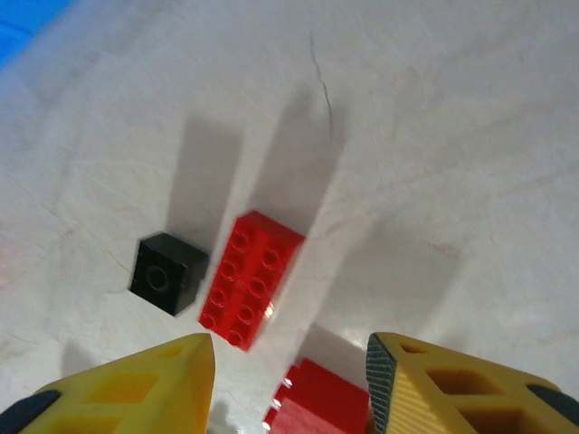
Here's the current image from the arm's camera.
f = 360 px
From the camera's spot, on which side of the red lego at x=262, y=246 should I tell someone to look for the black cube at x=169, y=266, right or left? left
Sorting the red lego at x=262, y=246 and the black cube at x=169, y=266 by pixel x in ascending order, which comes first, the black cube at x=169, y=266 or the red lego at x=262, y=246? the black cube
